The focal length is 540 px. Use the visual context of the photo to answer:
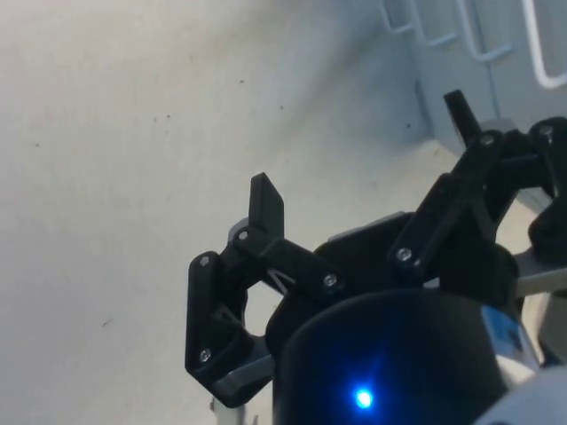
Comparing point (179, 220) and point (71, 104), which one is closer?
point (71, 104)

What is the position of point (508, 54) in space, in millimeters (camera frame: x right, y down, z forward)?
(142, -99, 344)

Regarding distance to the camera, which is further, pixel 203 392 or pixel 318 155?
pixel 203 392

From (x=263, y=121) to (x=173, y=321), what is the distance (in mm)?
269

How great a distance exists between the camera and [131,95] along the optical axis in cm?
53.9

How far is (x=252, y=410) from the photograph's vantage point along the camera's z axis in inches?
28.43

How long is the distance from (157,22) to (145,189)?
0.17 metres

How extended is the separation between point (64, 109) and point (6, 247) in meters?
0.17

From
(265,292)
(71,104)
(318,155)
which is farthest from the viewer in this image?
(265,292)

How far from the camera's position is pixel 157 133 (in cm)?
55.8

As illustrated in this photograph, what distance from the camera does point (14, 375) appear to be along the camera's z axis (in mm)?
653

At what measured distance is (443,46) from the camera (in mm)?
450

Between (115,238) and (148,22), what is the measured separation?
231 millimetres

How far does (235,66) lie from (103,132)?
149mm

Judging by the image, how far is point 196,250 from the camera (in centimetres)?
62.1

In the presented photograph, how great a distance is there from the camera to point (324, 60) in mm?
553

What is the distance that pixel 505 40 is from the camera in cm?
33.8

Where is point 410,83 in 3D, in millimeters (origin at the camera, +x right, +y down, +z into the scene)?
(134, -136, 575)

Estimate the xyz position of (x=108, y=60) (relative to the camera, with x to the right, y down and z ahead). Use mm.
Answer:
(-167, -145, 523)

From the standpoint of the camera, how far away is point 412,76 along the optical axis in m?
0.57

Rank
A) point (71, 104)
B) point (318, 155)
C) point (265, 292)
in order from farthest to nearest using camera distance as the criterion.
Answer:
point (265, 292) → point (318, 155) → point (71, 104)

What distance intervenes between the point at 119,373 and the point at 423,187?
1.433 feet

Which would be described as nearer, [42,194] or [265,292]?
[42,194]
